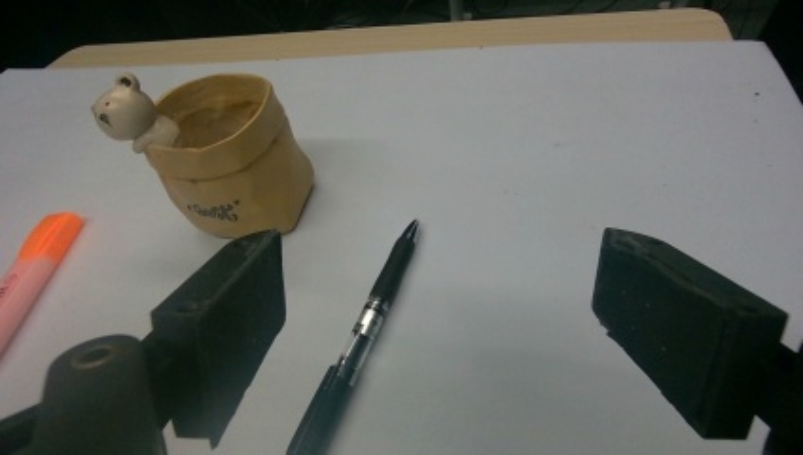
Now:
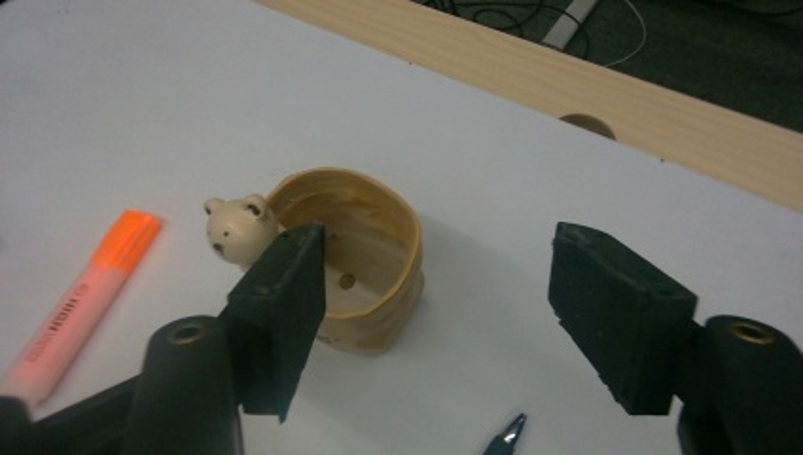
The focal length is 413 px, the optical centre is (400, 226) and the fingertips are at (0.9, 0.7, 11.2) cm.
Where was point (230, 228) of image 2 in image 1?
[110, 98]
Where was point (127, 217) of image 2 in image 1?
[50, 220]
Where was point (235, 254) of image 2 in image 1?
[120, 120]
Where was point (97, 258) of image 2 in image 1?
[24, 254]
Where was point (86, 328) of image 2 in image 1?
[21, 310]
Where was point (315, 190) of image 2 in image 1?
[192, 106]
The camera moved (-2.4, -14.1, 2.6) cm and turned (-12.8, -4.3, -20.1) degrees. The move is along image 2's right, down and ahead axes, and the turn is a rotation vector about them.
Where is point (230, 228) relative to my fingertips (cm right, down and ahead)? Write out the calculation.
Match in image 1: (110, 98)
Lens distortion: small
With the camera's turn undone = (110, 98) rotated by (12.8, 4.3, 20.1) degrees = (202, -101)
Disparity in y = -101 − 228 = -329 px
Pixels from centre = -101 − 226 = -327 px
Depth = (focal length × move down − pixels from centre × move ahead) ÷ disparity = (413 × (-14.1) − (-327) × 2.6) ÷ (-329) = (-5823.3 − (-850.2)) ÷ (-329) = -4973.1 ÷ (-329) = 15.1 cm
Right of the camera = (x − centre x) × depth ÷ focal length = (230 − 400) × 15.1 ÷ 413 = -6.2 cm
Down from the camera = (y − centre y) × depth ÷ focal length = (228 − 226) × 15.1 ÷ 413 = 0.1 cm
From the fingertips = (right, down, depth) − fingertips = (-6.2, 0.1, 15.1) − (0.9, 0.7, 11.2) = (-7.1, -0.6, 3.9) cm
Between the fingers? no
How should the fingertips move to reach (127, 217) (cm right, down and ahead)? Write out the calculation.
Match in image 1: (50, 220)
Lens distortion: small
With the camera's turn undone = (50, 220) rotated by (12.8, 4.3, 20.1) degrees = (120, 14)
Disparity in y = 14 − 217 = -203 px
Pixels from centre = 14 − 226 = -212 px
Depth = (focal length × move down − pixels from centre × move ahead) ÷ disparity = (413 × (-14.1) − (-212) × 2.6) ÷ (-203) = (-5823.3 − (-551.2)) ÷ (-203) = -5272.1 ÷ (-203) = 26.0 cm
Right of the camera ≈ -17.4 cm
Down from the camera ≈ -0.6 cm
From the fingertips = (right, down, depth) − fingertips = (-17.4, -0.6, 26.0) − (0.9, 0.7, 11.2) = (-18.3, -1.3, 14.8) cm
Between the fingers? no
